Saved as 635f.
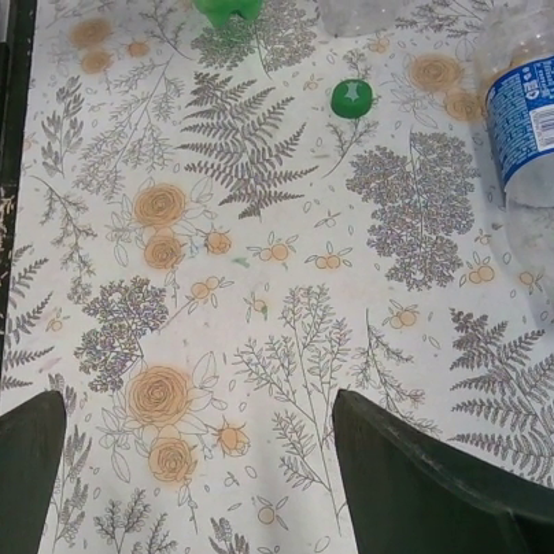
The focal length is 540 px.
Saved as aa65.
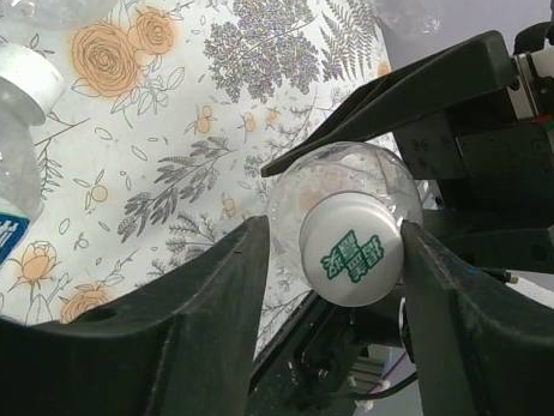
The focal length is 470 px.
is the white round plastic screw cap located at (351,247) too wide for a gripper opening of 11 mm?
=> yes
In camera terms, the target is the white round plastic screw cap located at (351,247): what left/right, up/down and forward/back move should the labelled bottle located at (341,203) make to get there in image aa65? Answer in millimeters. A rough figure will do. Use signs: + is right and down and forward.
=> [+3, +12, -2]
